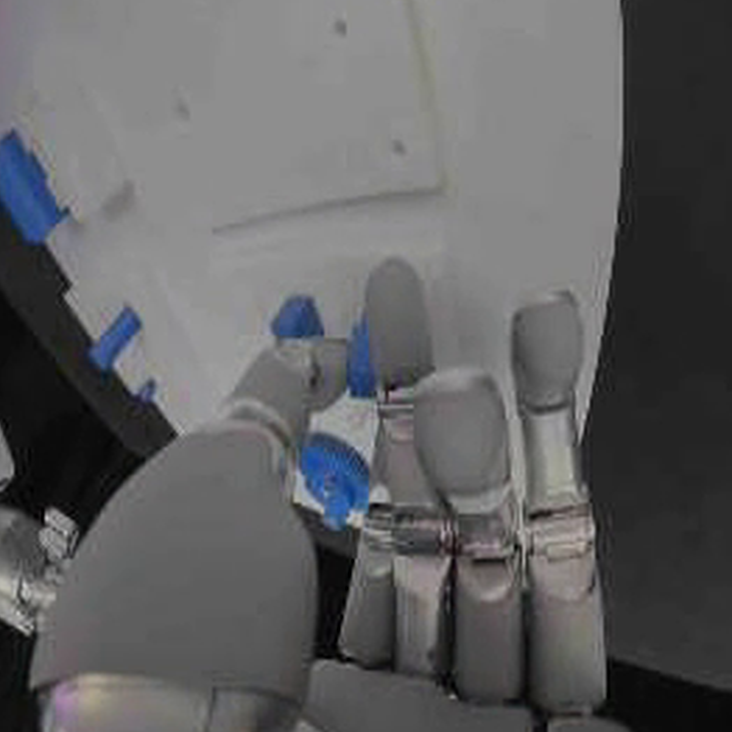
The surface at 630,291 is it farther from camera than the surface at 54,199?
No

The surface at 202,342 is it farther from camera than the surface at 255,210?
Yes

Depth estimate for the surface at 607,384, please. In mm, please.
132 millimeters

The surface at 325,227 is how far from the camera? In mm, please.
139 millimeters

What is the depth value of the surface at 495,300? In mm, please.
129 millimeters

